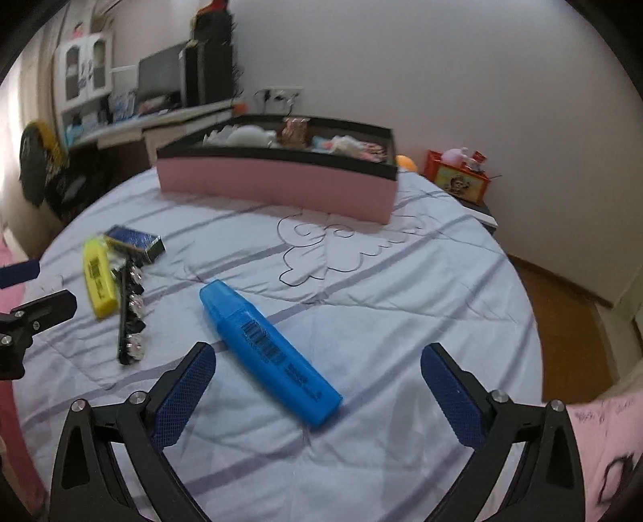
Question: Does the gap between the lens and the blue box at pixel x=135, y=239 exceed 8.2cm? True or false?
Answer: true

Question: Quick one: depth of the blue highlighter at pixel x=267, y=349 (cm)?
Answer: 11.5

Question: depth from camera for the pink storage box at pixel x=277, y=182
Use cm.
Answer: 22.3

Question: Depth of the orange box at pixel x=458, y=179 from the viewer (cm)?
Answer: 99.8

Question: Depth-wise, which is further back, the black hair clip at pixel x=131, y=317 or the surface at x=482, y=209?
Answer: surface at x=482, y=209

